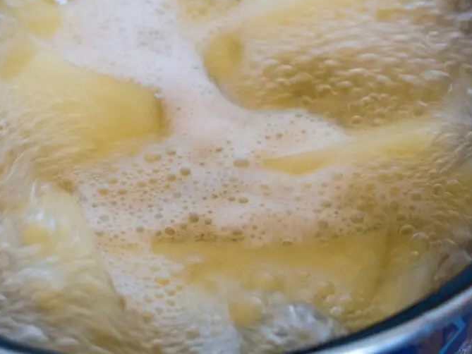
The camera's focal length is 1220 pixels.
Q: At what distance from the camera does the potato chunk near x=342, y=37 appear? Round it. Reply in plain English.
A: The potato chunk near x=342, y=37 appears at a camera distance of 13 in.
